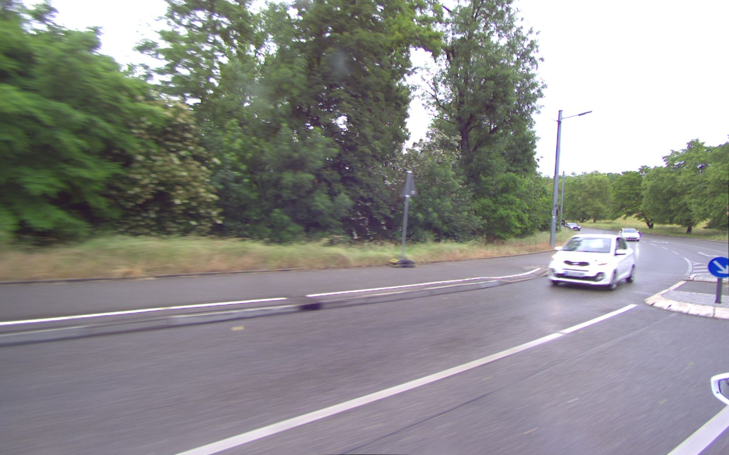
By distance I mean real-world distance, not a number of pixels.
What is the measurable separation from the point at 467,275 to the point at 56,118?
1048 centimetres

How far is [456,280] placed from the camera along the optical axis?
9647 mm

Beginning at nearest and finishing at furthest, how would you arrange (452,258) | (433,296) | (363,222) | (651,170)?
(433,296)
(452,258)
(363,222)
(651,170)

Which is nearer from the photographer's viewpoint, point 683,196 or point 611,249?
point 611,249

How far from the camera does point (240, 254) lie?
9.53 metres

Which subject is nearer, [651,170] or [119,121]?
[119,121]

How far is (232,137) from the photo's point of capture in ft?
45.3

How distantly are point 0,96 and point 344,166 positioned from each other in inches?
435

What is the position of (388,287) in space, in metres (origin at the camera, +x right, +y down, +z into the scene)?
(0.47, 1.22, 8.26)

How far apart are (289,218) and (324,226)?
1.48 meters

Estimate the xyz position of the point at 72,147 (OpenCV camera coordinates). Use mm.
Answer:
(-7027, -1895, 8921)

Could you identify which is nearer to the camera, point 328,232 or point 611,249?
point 611,249

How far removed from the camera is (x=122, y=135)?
33.0 ft

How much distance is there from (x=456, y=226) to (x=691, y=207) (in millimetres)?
43036

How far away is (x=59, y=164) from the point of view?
857cm

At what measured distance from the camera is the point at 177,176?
39.5 feet

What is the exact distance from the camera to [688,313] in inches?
282

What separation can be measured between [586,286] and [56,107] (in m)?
13.7

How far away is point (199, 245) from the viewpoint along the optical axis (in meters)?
8.33

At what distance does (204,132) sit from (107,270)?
21.8 feet

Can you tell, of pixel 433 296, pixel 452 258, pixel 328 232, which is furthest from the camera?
pixel 328 232

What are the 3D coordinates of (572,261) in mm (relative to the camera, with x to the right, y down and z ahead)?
(5952, 864, 10837)

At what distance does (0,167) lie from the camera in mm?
7844
